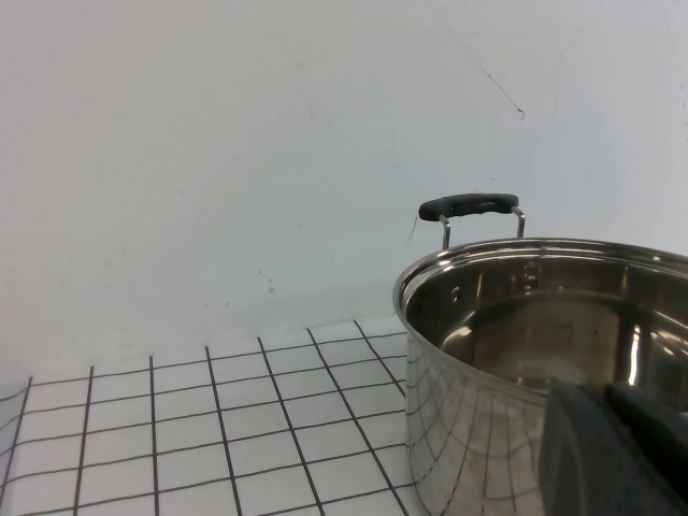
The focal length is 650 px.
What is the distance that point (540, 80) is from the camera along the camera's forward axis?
610 millimetres

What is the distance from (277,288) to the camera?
0.581 m

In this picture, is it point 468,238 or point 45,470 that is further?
point 468,238

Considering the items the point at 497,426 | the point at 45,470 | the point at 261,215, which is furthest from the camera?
the point at 261,215

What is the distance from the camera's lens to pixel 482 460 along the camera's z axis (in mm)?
326

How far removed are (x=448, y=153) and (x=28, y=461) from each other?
1.386 feet

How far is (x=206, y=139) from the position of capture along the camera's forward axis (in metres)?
0.513

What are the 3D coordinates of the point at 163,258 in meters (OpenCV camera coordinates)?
(-0.144, -0.007, 0.533)

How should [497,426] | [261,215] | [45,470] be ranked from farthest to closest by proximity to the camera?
[261,215] → [45,470] → [497,426]

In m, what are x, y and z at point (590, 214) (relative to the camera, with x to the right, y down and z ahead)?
(0.265, -0.055, 0.690)

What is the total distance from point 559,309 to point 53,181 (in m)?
0.385

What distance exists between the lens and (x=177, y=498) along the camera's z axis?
400 mm

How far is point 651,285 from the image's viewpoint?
1.456 ft

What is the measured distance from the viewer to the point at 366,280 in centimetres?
61.4

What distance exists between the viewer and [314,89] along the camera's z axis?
1.743 feet

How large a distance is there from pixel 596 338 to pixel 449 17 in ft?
0.948

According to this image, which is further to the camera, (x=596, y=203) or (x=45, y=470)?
(x=596, y=203)

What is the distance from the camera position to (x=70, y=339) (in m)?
0.525

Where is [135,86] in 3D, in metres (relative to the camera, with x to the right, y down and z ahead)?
(-0.149, -0.132, 0.480)

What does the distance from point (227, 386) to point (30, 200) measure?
202mm

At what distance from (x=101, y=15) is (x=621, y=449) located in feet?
1.525

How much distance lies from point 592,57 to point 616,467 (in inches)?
24.26

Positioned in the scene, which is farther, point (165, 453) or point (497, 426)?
point (165, 453)
